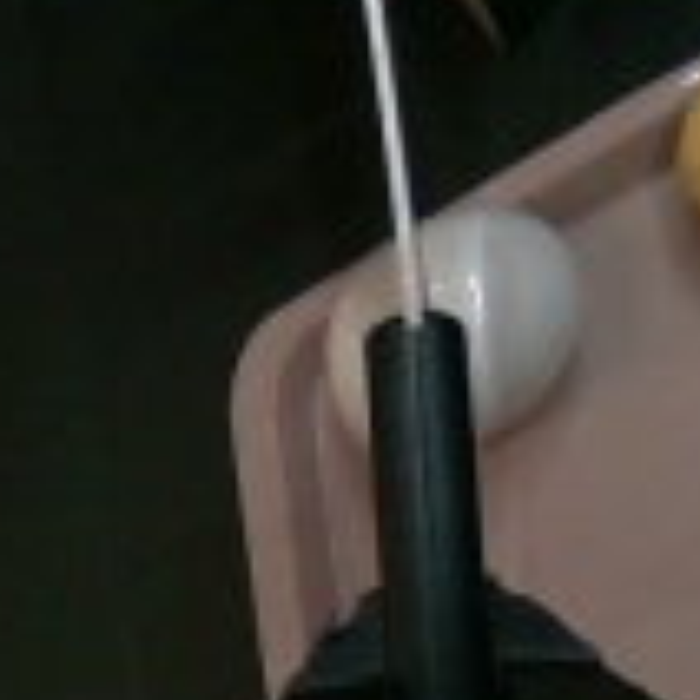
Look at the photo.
### Range to pixel 287,42? No need to be exact.
~31 cm

### What is the depth value of pixel 29,425? No need to be exact.
~32 cm

### How far is pixel 650,247 from me, looking through this camera? No need to be exact.
~25 cm

